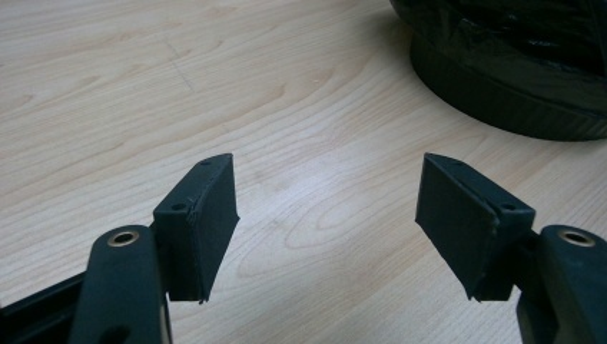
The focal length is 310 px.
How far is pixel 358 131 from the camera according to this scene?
23.4cm

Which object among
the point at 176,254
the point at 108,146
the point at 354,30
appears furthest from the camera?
the point at 354,30

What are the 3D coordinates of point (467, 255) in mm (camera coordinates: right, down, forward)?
(43, 22, 81)

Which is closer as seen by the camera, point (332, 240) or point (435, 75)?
point (332, 240)

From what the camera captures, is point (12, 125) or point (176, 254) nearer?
point (176, 254)

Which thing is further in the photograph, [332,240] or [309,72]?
[309,72]

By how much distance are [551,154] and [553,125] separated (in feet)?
0.07

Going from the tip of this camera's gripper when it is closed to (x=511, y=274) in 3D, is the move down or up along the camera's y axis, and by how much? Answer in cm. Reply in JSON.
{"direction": "down", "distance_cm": 1.7}

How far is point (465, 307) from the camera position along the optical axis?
0.16 meters

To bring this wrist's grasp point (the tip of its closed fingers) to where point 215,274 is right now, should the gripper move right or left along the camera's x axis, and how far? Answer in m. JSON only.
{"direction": "left", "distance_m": 0.034}

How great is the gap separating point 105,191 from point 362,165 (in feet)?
0.55

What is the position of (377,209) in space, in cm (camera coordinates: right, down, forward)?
(4.5, 2.3, 19.1)

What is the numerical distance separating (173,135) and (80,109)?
85 mm

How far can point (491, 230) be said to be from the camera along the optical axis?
2.84 inches

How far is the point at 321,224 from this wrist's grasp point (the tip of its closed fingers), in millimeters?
74

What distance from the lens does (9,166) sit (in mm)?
206

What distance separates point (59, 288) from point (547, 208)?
24.3cm

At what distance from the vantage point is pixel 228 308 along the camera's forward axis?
0.15 m

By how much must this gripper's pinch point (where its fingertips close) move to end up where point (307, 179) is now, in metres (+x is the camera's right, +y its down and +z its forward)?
(-0.007, -0.003, 0.091)

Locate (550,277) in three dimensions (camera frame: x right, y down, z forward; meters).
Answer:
(0.048, 0.021, 0.060)

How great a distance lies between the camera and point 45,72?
0.895ft

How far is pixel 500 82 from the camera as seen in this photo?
0.22 meters

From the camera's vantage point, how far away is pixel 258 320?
0.15 m

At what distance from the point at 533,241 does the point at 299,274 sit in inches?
4.50

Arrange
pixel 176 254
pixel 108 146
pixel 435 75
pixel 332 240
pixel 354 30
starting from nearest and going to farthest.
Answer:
pixel 176 254
pixel 332 240
pixel 108 146
pixel 435 75
pixel 354 30

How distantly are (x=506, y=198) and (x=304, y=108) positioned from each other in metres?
0.19

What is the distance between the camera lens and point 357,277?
16.4 centimetres
